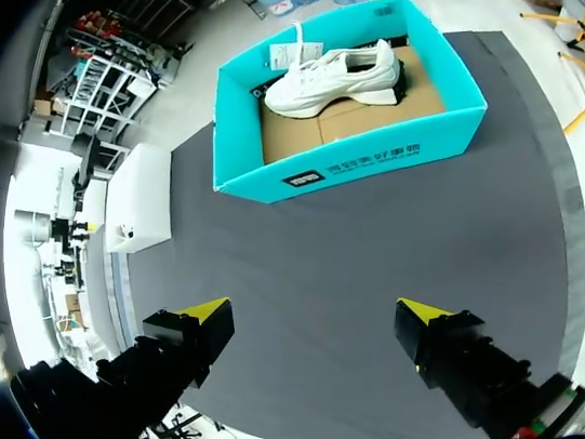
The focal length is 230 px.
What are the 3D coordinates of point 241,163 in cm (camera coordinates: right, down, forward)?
(-9.8, -10.5, 41.5)

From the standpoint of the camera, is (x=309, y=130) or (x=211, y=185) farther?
(x=211, y=185)

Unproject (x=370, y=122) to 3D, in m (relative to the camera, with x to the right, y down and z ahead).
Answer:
(0.144, -0.184, 0.384)

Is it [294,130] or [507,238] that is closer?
[507,238]

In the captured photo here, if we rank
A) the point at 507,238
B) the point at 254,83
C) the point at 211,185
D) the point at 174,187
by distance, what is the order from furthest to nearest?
the point at 174,187
the point at 211,185
the point at 254,83
the point at 507,238

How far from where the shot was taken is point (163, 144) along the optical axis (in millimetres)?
2248

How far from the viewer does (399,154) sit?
0.964ft

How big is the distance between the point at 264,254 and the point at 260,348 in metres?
0.23

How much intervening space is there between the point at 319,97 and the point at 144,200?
568 millimetres

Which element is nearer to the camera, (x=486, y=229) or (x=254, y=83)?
(x=486, y=229)

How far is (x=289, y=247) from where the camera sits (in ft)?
1.48

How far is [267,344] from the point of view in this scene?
45.9 centimetres

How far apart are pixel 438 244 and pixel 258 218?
36.1 centimetres

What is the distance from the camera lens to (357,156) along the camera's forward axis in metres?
0.29

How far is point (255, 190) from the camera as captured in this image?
38.5 centimetres

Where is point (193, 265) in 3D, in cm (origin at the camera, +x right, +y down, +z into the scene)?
(-28.6, 12.9, 59.6)

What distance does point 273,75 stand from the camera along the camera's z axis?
0.44 meters

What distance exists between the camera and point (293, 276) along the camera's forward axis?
442mm

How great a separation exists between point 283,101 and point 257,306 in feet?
1.44

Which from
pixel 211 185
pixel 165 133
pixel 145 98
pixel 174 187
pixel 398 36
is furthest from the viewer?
pixel 145 98

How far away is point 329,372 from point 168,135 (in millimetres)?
2707

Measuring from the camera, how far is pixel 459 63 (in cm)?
18.4

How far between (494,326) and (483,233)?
17.5 centimetres
